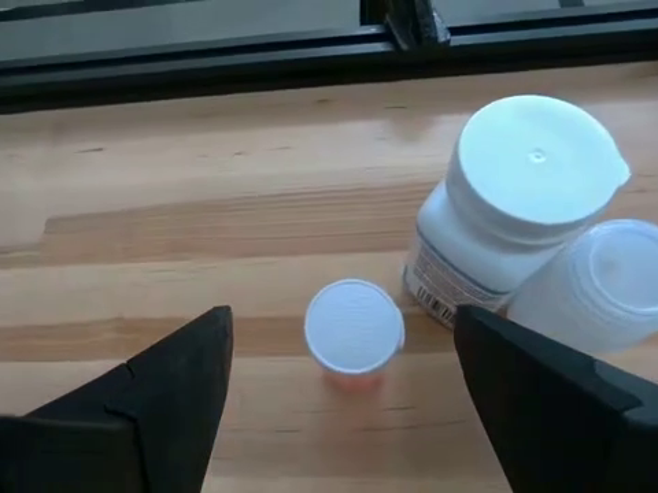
Which way should a virtual pan shift the view, right or left, so that the white bottle @ [539, 170] drifts toward the edge? Left
Scanning the photo bottom row first and moving up, which gets encountered earlier, the white bottle @ [539, 170] or the small bottle @ [616, 289]? The small bottle
If a banner gradually covered the image from the top down, which of the white bottle @ [539, 170] or the small bottle @ [616, 289] would be hidden first? The white bottle
